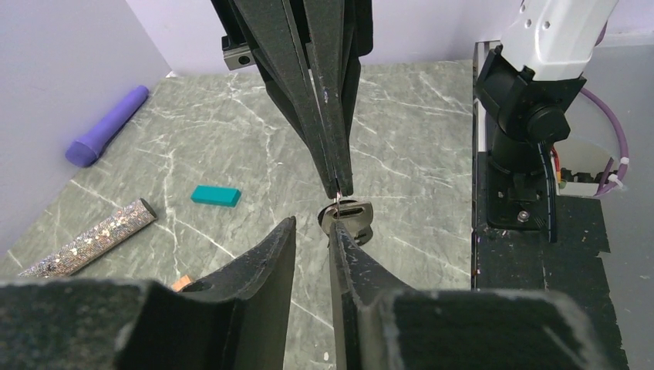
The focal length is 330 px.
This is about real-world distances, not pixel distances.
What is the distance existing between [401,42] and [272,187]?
1.255 feet

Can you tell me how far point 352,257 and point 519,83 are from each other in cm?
28.6

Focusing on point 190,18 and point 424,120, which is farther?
point 190,18

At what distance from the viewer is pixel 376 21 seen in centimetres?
61.5

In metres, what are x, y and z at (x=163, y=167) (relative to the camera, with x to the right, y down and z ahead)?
(-0.287, -0.034, 0.587)

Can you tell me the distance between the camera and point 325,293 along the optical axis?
0.38 m

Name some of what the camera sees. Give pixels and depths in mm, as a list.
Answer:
- teal block [216,196]: 496 mm
- small dark metal key [351,213]: 147 mm

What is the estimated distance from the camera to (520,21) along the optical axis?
11.58 inches

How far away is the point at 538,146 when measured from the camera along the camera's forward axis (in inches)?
13.43

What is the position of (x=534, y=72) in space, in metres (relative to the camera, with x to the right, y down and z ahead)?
(0.182, -0.101, 0.289)

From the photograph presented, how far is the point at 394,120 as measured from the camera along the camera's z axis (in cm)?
52.8

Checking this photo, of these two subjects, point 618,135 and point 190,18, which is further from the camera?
point 190,18

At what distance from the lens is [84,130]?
65.7cm

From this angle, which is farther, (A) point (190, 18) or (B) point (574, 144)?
(A) point (190, 18)

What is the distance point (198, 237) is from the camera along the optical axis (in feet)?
1.54

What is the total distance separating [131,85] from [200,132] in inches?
10.37

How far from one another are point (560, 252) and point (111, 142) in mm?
778

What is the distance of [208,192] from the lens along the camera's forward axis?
1.654 ft
